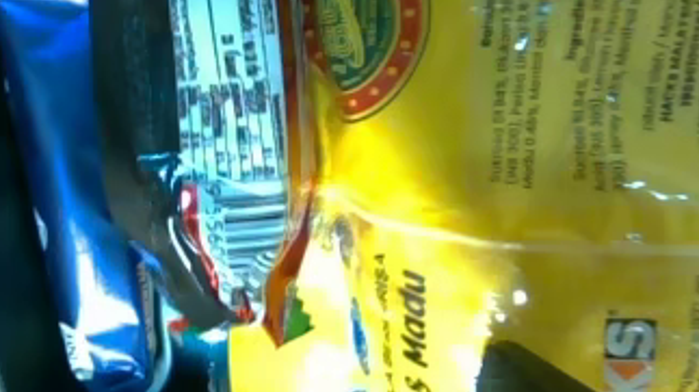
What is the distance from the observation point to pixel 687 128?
0.309 ft

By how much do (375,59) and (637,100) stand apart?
0.032 metres

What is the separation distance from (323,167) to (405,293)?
0.068 ft

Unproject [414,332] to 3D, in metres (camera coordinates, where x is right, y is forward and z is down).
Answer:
(0.008, 0.103, 0.019)

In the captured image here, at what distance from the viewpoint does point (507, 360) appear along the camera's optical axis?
0.314 feet

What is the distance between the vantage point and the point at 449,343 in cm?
10.1

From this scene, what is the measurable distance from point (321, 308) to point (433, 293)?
0.085 feet

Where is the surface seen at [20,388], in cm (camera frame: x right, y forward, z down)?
(-5.9, 12.1, 3.5)

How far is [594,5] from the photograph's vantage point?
9.3 centimetres

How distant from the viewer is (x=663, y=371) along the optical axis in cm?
9.6

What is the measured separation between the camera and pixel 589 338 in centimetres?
9.5

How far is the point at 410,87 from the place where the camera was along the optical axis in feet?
0.310

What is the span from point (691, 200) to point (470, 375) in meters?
0.035

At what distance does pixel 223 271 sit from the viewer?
0.328 ft

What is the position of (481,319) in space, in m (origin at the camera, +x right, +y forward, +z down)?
(0.016, 0.097, 0.016)

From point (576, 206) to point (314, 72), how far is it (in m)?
0.038

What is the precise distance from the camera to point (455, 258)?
0.308 ft

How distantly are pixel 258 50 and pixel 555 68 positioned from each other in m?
0.037
